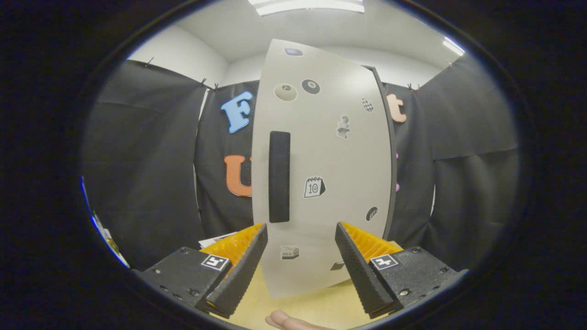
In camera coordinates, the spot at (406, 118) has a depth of 82 cm.
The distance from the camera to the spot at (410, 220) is 78 cm.
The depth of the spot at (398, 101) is 83 cm.
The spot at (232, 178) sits 90 cm from the camera.
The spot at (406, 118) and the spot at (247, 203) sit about 132 cm from each other.
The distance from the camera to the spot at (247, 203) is 88 cm.
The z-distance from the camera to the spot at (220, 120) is 97 cm.
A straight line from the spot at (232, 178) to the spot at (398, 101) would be 138 cm long.
